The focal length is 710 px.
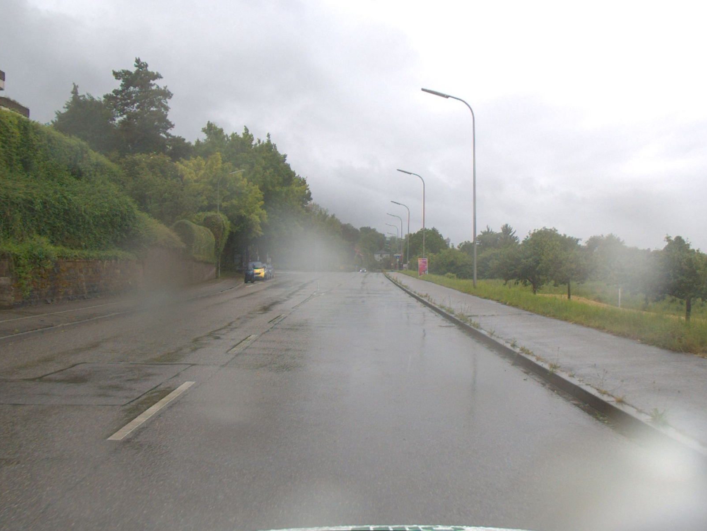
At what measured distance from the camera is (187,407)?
7482 mm

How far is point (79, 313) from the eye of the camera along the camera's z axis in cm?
1852

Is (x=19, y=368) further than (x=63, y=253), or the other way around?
(x=63, y=253)

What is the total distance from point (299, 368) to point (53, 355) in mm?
4206

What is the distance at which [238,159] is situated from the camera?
73.6 m

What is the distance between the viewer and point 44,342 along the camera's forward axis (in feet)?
42.8

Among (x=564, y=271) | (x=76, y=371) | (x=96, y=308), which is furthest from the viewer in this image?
(x=564, y=271)

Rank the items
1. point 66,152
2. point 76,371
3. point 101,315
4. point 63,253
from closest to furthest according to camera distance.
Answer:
point 76,371, point 101,315, point 63,253, point 66,152

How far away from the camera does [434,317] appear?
20.0 meters

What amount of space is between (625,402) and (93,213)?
77.9 ft

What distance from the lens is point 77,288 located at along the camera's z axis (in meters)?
24.1

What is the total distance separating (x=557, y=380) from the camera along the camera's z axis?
9460 mm

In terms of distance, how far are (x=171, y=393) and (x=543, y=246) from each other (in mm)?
66887

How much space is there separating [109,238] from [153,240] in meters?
2.97

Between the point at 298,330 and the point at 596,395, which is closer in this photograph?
the point at 596,395

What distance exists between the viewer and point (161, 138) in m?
69.7

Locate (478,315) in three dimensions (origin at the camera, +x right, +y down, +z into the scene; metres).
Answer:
(3.35, 1.26, 19.00)

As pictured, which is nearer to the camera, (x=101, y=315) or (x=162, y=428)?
(x=162, y=428)

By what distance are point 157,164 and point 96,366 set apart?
5418 centimetres

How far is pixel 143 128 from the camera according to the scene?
235 feet

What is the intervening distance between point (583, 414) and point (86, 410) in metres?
5.05

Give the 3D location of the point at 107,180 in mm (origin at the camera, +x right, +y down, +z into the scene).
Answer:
(-10229, -3374, 29952)

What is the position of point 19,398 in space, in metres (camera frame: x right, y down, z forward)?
(-3.71, 1.40, 8.03)
